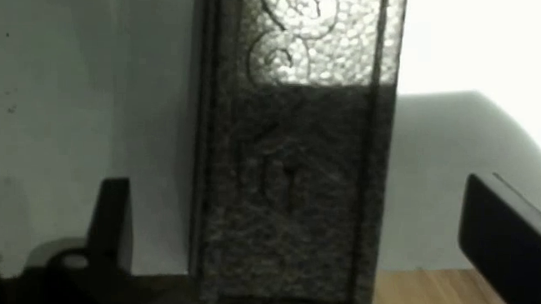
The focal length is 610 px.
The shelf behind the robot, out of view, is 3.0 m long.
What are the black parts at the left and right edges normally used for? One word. Gripping
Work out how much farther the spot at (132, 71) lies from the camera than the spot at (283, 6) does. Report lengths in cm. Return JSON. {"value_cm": 2.9}
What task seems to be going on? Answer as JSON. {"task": "approaching a grey textured object with an open gripper"}
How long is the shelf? 3.0 m long
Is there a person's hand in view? No, there is no hand in view.
